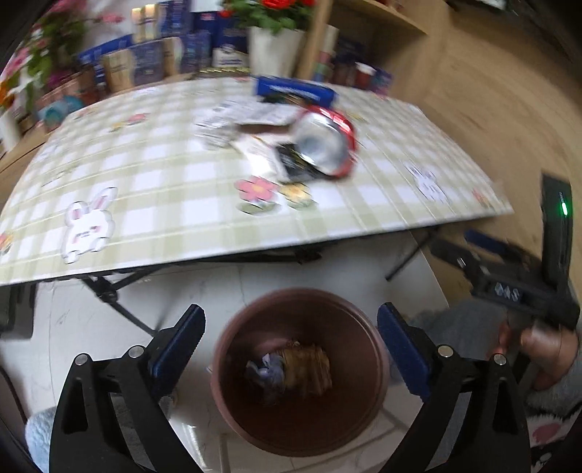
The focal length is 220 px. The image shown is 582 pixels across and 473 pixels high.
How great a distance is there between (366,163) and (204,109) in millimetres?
297

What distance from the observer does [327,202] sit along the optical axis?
0.775 ft

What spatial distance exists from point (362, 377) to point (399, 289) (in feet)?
1.784

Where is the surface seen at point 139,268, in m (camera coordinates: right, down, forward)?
(-0.128, 0.022, 0.159)

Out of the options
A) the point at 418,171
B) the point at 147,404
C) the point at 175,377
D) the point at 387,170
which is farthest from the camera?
the point at 418,171

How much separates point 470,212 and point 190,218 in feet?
1.428

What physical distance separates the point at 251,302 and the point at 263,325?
0.363ft

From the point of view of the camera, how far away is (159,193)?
206 mm

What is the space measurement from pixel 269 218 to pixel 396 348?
15.7 cm

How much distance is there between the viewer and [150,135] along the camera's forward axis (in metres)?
0.267

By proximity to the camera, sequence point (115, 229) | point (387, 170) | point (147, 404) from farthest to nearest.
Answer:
point (387, 170) → point (115, 229) → point (147, 404)

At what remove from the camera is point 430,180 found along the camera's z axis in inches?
12.74

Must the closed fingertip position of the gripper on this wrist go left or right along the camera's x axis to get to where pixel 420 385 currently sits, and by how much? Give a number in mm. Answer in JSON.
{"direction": "right", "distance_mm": 49}

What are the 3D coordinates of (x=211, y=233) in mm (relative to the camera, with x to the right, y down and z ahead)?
(-68, -8, 189)

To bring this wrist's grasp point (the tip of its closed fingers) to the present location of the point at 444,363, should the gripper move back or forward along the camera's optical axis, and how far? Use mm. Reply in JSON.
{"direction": "back", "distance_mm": 73}

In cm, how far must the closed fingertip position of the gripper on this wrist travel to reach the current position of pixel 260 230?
8.6

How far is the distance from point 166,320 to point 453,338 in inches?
28.09

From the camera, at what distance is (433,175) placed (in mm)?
338

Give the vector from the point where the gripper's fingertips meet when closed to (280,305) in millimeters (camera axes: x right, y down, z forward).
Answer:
(-14, 64, 213)

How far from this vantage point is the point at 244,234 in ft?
0.637

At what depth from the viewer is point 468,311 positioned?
278 mm

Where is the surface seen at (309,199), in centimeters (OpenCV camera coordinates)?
(2.1, -4.4, 23.3)

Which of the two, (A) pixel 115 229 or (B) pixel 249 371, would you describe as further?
(B) pixel 249 371

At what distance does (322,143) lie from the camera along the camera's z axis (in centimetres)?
21.4

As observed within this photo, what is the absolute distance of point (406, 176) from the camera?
309mm

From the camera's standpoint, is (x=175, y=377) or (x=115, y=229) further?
(x=115, y=229)

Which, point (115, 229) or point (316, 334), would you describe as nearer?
point (115, 229)
